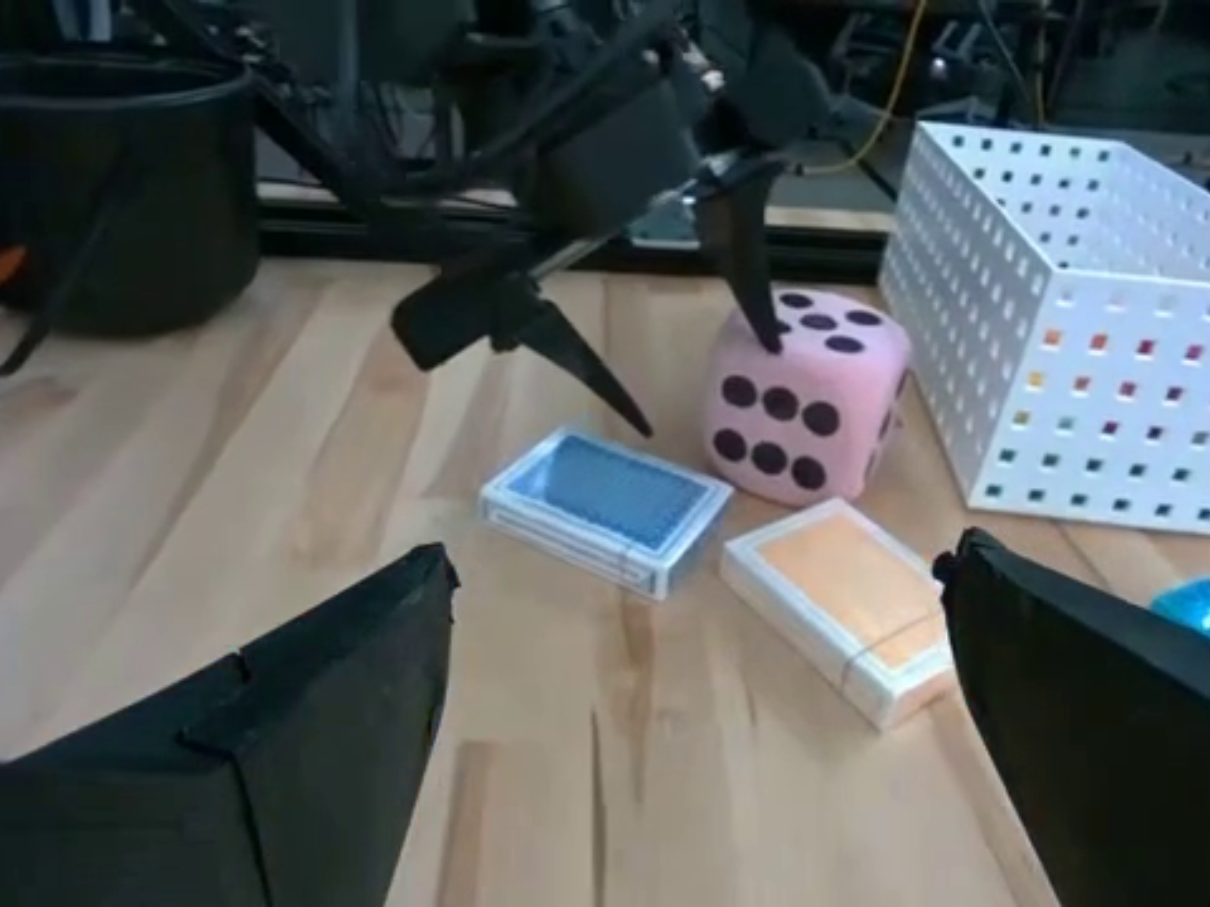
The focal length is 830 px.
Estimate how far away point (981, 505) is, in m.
0.392
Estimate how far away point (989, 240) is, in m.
0.400
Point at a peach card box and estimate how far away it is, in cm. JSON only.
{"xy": [835, 583], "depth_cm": 31.7}
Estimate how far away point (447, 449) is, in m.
0.404
